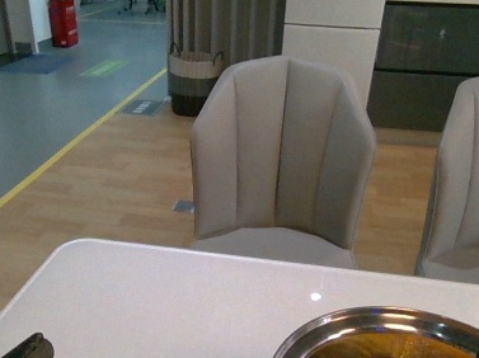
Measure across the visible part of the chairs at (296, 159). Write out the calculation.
Actual size ≈ 46.0 cm
Opposite edges: (191, 147), (369, 168)
Size in the image = √((369 − 191)² + (168 − 147)²) = 179 px
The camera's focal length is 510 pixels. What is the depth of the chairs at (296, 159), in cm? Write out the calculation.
Depth = focal length × actual size ÷ size in the image = 510 × 46.0 ÷ 179 = 131.1 cm
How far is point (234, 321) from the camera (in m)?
0.682
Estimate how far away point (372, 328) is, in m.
0.454
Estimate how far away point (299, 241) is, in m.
1.436
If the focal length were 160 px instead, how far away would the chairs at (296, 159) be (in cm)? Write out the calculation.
Depth = focal length × actual size ÷ size in the image = 160 × 46.0 ÷ 179 = 41.1 cm
